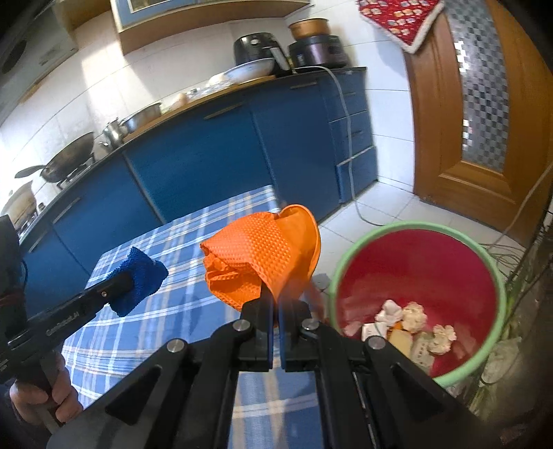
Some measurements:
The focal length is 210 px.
1. What's the z-distance of the spot at pixel [120, 93] from the camera? Measure in meters. Roughly is fine. Reply in plain English.
0.72 metres.
2. Depth reading at the spot at pixel [328, 195]? Measure in meters. Roughly is fine. Reply in plain English.
Estimated at 1.11 metres.
3. Let me know whether the spot at pixel [138, 163] is farther from the camera than 0.96 metres. (yes/no)
no
